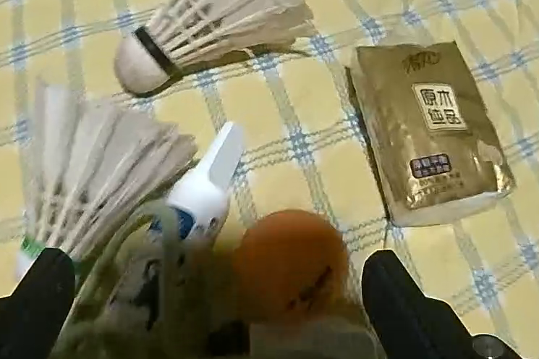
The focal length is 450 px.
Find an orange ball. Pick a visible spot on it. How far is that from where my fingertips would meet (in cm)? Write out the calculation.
Where the fingertips would meet: at (215, 256), depth: about 13.1 cm
Orange ball: at (289, 259), depth: about 13.1 cm
Ahead = object depth - fingertip depth = 13.1 - 13.1 = 0.0 cm
Right of the fingertips: about 2.2 cm
Down from the fingertips: about 0.1 cm
Straight-line distance = sqrt(ahead^2 + right^2 + down^2) = sqrt(0.0^2 + 2.2^2 + 0.1^2) = 2.2 cm
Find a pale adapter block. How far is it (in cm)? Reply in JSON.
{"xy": [315, 352], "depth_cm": 12.5}
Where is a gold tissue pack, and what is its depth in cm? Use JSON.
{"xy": [430, 129], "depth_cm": 15.5}
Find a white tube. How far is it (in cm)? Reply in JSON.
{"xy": [198, 194], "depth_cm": 15.7}
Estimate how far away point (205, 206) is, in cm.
15.6
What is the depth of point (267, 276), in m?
0.131
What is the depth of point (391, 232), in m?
0.165
